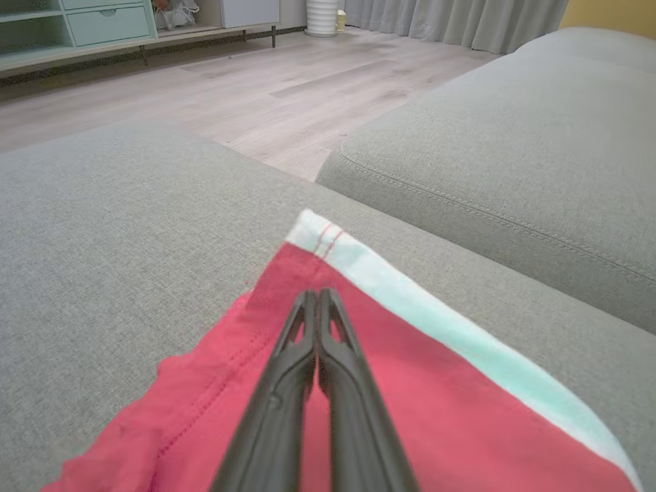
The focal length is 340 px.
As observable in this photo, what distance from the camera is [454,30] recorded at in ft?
10.292

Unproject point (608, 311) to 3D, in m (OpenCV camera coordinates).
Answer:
(0.275, 0.065, 0.330)

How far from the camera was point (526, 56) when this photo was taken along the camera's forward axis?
97.0cm

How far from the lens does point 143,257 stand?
0.215m

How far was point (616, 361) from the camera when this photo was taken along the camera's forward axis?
0.188 metres

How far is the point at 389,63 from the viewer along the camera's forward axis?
2.441m

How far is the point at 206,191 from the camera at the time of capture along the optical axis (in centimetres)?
29.7

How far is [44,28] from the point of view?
1.568m

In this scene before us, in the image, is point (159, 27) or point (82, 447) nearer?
point (82, 447)

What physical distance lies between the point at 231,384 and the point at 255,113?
153.7 centimetres

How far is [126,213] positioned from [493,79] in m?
0.745

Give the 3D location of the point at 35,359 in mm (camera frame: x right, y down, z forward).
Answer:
(-145, 55, 153)

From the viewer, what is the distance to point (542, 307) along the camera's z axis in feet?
0.731

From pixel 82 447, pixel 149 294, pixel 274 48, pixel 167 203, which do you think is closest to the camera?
pixel 82 447

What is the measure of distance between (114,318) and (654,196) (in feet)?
1.739

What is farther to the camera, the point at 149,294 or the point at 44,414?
the point at 149,294

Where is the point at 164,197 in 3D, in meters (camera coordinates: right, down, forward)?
(-0.137, -0.040, 0.279)

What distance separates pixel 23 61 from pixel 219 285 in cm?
195.9

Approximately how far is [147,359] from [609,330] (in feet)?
0.906

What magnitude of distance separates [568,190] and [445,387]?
350 millimetres

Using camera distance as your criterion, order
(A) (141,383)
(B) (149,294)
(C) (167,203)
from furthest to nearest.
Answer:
(C) (167,203)
(B) (149,294)
(A) (141,383)

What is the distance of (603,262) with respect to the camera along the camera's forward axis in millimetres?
334

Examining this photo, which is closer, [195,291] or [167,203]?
[195,291]
